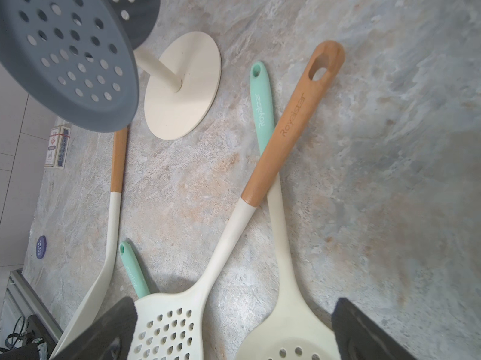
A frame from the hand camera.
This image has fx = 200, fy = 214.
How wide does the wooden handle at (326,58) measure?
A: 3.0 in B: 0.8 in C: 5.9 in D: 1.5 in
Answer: B
